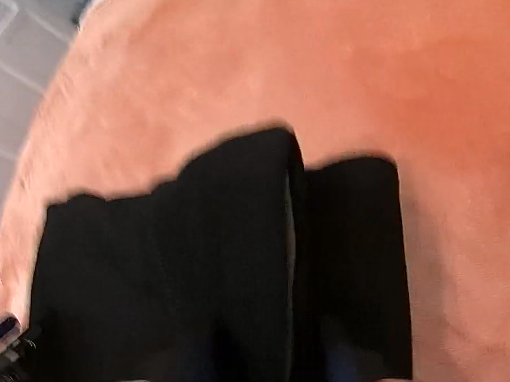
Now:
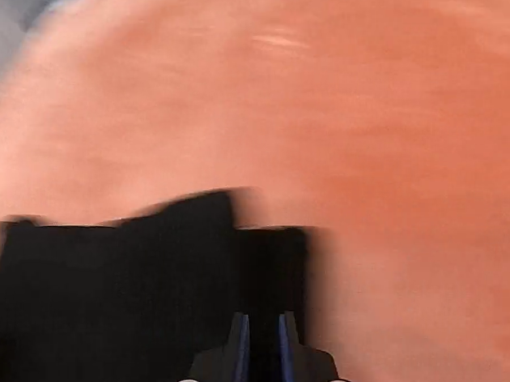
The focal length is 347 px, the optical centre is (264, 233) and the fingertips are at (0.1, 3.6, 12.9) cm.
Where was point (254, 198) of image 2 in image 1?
[316, 135]
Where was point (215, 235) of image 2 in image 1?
[273, 174]
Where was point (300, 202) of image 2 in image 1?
[366, 133]
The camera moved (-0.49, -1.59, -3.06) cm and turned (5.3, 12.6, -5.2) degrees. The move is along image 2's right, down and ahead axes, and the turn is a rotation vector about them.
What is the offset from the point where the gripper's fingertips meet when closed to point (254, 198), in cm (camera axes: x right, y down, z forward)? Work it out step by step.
In image 1: (316, 135)
Lens distortion: too large to triangulate
Estimated depth ≈ 26.7 cm
Right of the camera = (x - centre x) · depth / focal length = (254 - 264) · 26.7 / 347 = -0.8 cm
Down from the camera = (y - centre y) · depth / focal length = (198 - 233) · 26.7 / 347 = -2.7 cm
Offset = (right, down, depth) - fingertips = (-0.8, -2.7, 26.7) - (0.1, 3.6, 12.9) = (-0.9, -6.3, 13.8) cm
Is that point where the fingertips would close? no
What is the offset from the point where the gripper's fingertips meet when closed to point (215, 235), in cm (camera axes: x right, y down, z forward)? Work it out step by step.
In image 1: (273, 174)
Lens distortion: small
Without the rotation = (273, 174) rotated by (-5.3, -12.6, 5.2) degrees = (200, 204)
Disparity in y = 204 - 235 = -31 px
Pixels from centre = 204 - 233 = -29 px
Depth = (focal length · move down - pixels from centre · move ahead) / disparity = (347 · (-1.59) - (-29) · (-3.06)) / (-31) = (-551.73 - 88.74) / (-31) = -640.47 / (-31) = 20.7 cm
Right of the camera = (x - centre x) · depth / focal length = (215 - 264) · 20.7 / 347 = -2.9 cm
Down from the camera = (y - centre y) · depth / focal length = (235 - 233) · 20.7 / 347 = 0.1 cm
Offset = (right, down, depth) - fingertips = (-2.9, 0.1, 20.7) - (0.1, 3.6, 12.9) = (-3.0, -3.5, 7.8) cm
Is that point where the fingertips would close? no
